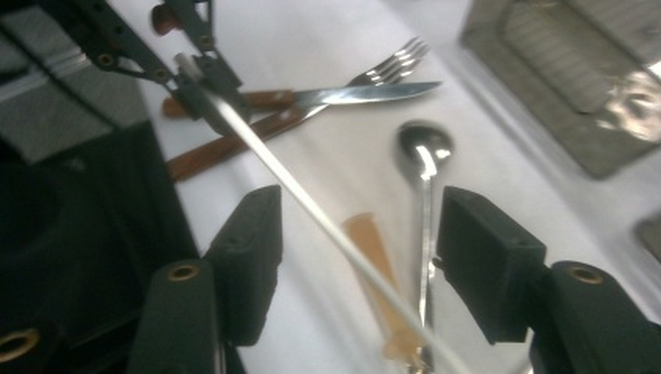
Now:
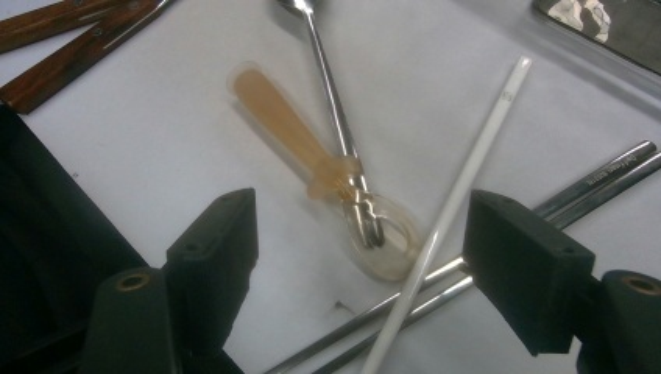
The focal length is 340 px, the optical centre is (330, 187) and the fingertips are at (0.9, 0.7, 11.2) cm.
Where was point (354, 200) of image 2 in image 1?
[419, 367]
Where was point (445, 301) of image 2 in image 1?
out of view
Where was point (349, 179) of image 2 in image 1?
[418, 354]
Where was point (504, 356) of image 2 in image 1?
out of view
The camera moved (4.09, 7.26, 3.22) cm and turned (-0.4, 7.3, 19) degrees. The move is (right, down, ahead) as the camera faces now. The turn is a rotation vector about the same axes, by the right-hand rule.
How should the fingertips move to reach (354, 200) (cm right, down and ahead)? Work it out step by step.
Match in image 1: (419, 367)
Lens distortion: small
Corrected for the turn = (419, 367) rotated by (0.4, -7.3, -19) degrees = (425, 328)
Shift in y = 328 − 200 = 128 px
Pixels from centre = 328 − 187 = 141 px
Depth = (focal length × move down − pixels from centre × move ahead) / shift = (340 × 7.26 − 141 × 3.22) / 128 = (2468.4 − 454.02) / 128 = 2014.38 / 128 = 15.7 cm
Right of the camera = (x − centre x) × depth / focal length = (354 − 330) × 15.7 / 340 = 1.1 cm
Down from the camera = (y − centre y) × depth / focal length = (200 − 187) × 15.7 / 340 = 0.6 cm
From the fingertips = (right, down, depth) − fingertips = (1.1, 0.6, 15.7) − (0.9, 0.7, 11.2) = (0.2, -0.1, 4.5) cm
Between the fingers? no
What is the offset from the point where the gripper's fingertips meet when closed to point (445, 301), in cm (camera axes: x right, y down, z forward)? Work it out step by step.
Match in image 1: out of view, so can't triangulate
Depth by eye ≈ 14.2 cm
Right of the camera = (x − centre x) × depth / focal length = (445 − 330) × 14.2 / 340 = 4.8 cm
Down from the camera = (y − centre y) × depth / focal length = (301 − 187) × 14.2 / 340 = 4.8 cm
From the fingertips = (right, down, depth) − fingertips = (4.8, 4.8, 14.2) − (0.9, 0.7, 11.2) = (3.9, 4.1, 3.0) cm
Between the fingers? no
